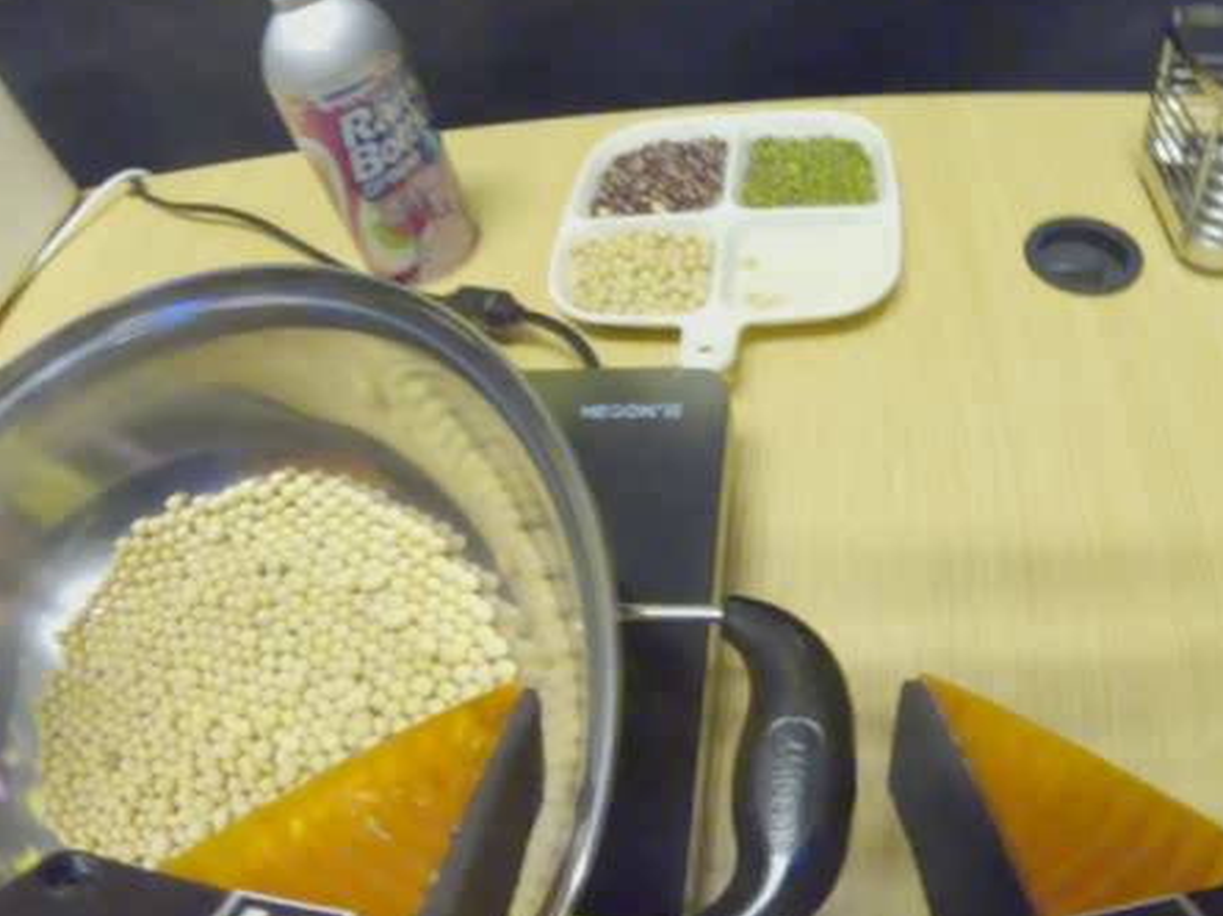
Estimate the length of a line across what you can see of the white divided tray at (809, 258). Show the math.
True size ≈ 16.5 cm
Opposite edges: (557, 240), (900, 240)
Size in pixels = 900 - 557 = 343 px
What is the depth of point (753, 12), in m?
0.540
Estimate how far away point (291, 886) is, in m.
0.076
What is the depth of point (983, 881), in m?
0.090
